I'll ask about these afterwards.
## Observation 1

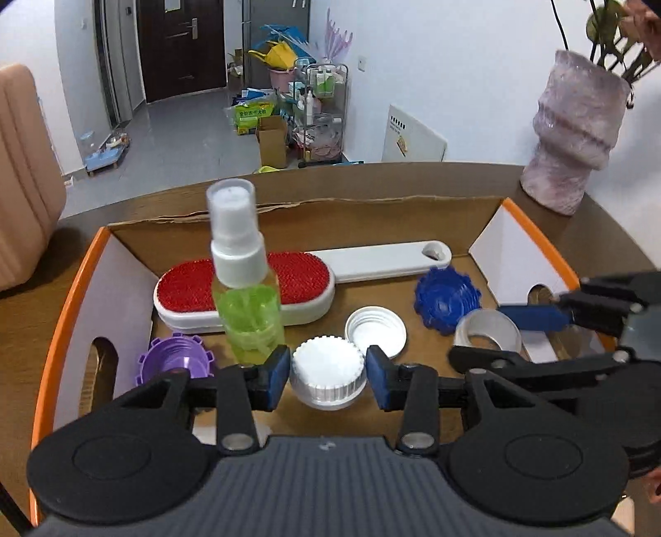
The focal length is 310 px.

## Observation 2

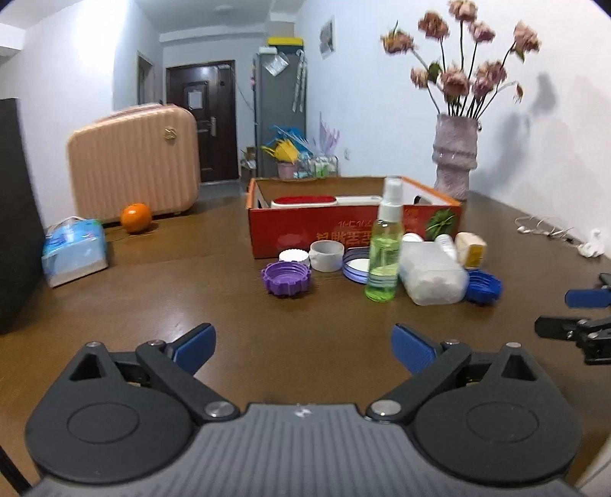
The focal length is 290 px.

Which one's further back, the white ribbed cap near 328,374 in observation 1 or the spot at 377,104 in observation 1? The spot at 377,104 in observation 1.
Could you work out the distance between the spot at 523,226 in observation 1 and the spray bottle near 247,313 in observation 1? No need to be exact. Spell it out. Twenty-one centimetres.
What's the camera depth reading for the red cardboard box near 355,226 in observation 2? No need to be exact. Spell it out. Thirty-seven centimetres.
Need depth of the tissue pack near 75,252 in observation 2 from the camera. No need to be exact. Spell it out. Thirty-one centimetres.
